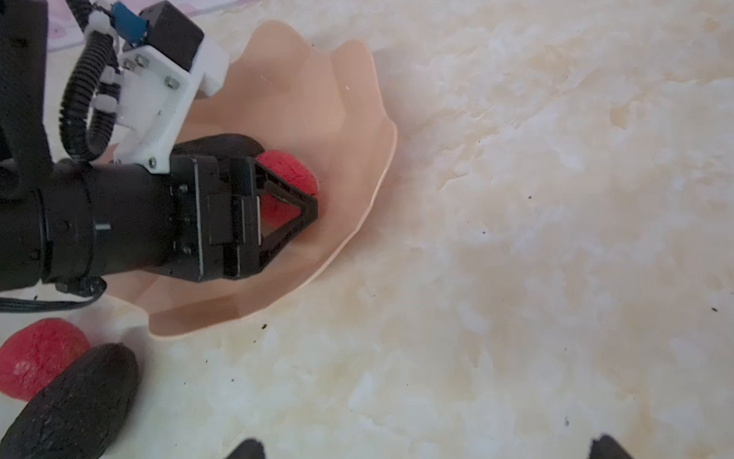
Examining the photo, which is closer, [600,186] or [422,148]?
[600,186]

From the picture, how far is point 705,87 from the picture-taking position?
0.915ft

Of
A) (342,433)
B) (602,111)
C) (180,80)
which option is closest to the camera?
(180,80)

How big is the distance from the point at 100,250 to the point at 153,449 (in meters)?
0.17

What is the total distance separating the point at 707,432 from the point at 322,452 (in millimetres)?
228

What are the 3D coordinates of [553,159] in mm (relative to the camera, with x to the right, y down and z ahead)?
(145, -51, 298)

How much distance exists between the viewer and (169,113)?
0.25m

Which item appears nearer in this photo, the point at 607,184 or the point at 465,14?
the point at 607,184

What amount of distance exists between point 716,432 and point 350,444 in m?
0.21

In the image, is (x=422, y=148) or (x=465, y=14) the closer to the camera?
(x=422, y=148)

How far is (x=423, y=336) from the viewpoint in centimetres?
27.9

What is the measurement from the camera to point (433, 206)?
31.7 centimetres

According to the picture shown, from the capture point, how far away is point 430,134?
1.133 feet

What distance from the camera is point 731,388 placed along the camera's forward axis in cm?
20.5

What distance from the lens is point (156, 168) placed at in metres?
0.25

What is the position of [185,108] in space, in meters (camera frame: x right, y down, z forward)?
(-0.103, -0.066, 0.252)

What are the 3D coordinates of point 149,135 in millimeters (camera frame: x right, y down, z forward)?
(-121, -50, 252)

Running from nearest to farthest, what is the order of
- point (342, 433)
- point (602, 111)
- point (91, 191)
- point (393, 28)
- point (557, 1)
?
point (91, 191), point (342, 433), point (602, 111), point (557, 1), point (393, 28)

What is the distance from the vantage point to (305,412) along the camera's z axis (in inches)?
11.27

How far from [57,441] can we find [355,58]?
0.32 m

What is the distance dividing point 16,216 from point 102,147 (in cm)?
5.2

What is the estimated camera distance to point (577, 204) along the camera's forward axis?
27.7 cm

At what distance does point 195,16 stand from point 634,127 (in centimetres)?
52.4
